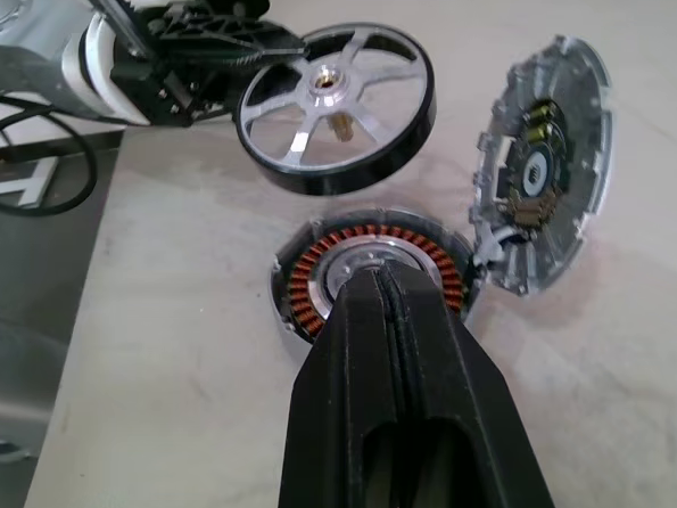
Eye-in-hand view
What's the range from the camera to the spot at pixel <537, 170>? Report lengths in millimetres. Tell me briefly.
159 millimetres from the camera.

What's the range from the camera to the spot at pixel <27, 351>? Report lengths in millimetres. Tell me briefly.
394 millimetres from the camera.

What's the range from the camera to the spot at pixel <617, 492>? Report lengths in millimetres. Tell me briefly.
158 millimetres from the camera.

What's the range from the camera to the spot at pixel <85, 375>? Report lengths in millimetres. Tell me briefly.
201 millimetres from the camera.

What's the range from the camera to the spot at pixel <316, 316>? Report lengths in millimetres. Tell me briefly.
189 millimetres from the camera.

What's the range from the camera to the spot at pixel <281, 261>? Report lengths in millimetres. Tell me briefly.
206 millimetres from the camera.

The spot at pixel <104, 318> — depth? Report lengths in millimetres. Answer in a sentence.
I'd say 224 millimetres.

